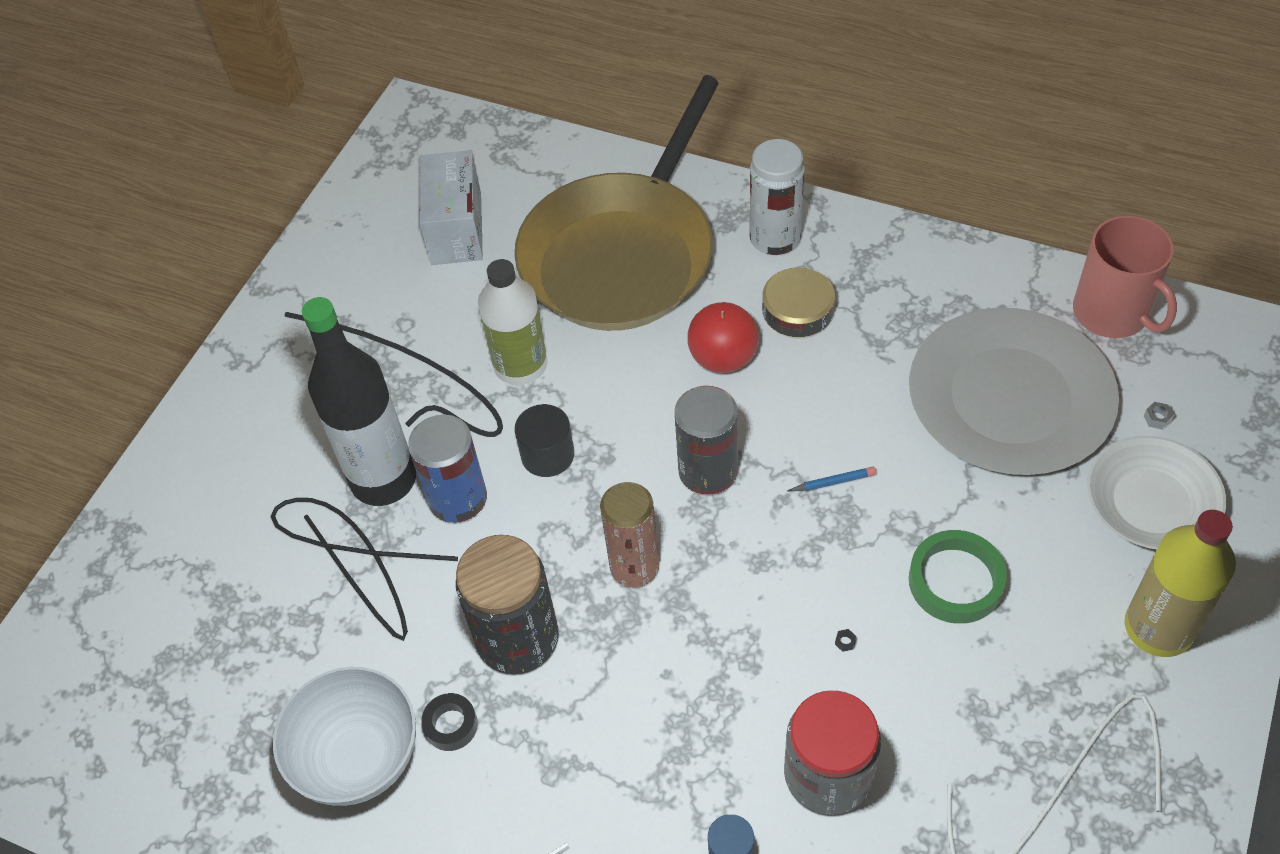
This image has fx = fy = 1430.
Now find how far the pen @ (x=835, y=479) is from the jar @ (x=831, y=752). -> 0.37 m
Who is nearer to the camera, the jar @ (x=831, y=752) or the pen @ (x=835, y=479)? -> the jar
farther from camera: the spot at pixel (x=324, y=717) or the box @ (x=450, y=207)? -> the box @ (x=450, y=207)
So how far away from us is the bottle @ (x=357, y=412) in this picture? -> 1.44 m
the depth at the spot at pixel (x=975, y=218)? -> 2.58 m
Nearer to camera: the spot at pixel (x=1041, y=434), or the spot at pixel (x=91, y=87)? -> the spot at pixel (x=1041, y=434)
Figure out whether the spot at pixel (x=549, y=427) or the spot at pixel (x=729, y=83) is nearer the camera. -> the spot at pixel (x=549, y=427)
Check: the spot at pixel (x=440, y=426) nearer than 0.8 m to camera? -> no
